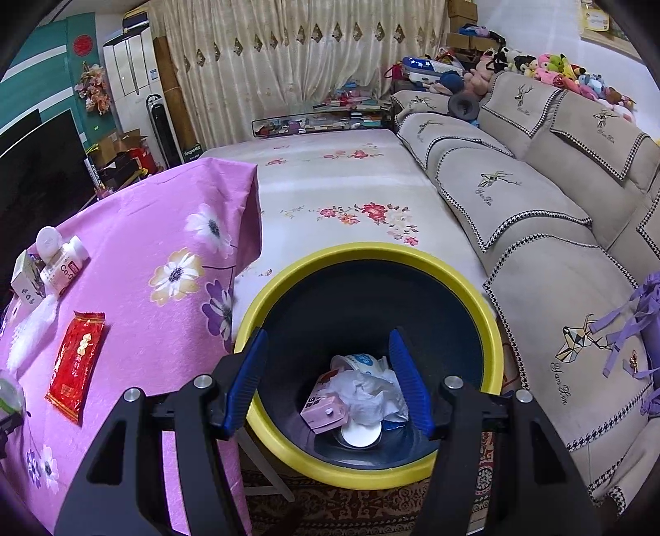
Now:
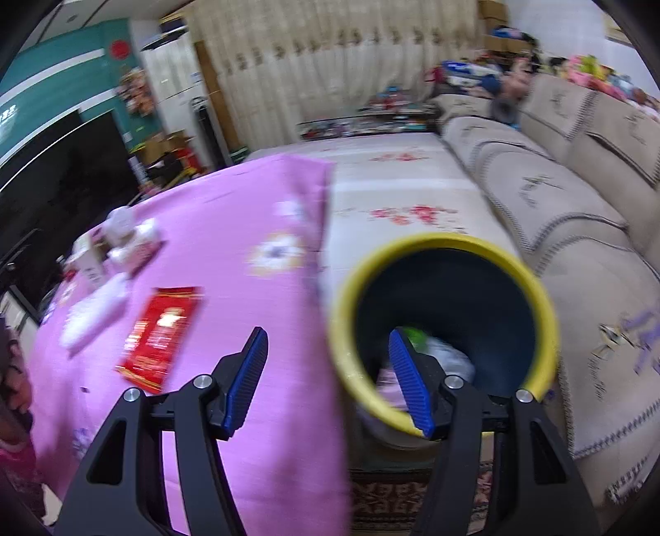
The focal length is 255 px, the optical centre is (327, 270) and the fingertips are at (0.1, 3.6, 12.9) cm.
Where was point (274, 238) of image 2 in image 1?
[177, 257]
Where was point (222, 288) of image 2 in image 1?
[123, 315]
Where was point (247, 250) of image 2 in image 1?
[152, 272]
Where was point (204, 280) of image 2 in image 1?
[111, 306]
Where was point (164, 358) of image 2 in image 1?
[78, 387]
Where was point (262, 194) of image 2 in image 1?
[178, 205]
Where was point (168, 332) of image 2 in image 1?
[80, 360]
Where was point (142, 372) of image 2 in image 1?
[64, 400]
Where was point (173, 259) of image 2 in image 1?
[90, 280]
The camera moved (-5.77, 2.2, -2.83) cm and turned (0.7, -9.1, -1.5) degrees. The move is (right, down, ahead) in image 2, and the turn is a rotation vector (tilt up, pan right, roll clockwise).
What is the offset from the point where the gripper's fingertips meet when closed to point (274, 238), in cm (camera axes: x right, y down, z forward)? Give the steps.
Same point in image 1: (177, 257)
Lens distortion: too large to triangulate
Depth by eye ≈ 27.2 cm
Right of the camera ≈ -5.9 cm
Down from the camera ≈ -3.5 cm
From the fingertips = (right, down, depth) - fingertips = (-5.9, -3.5, 27.2) - (0.1, 3.6, 12.9) = (-6.0, -7.1, 14.3) cm
Between the fingers? no
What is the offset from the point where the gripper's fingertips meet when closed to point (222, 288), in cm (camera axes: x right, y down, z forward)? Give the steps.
Same point in image 1: (123, 315)
Lens distortion: too large to triangulate
Depth by eye ≈ 23.5 cm
Right of the camera ≈ -10.4 cm
Down from the camera ≈ 1.8 cm
From the fingertips = (right, down, depth) - fingertips = (-10.4, 1.8, 23.5) - (0.1, 3.6, 12.9) = (-10.5, -1.8, 10.6) cm
Between the fingers? no
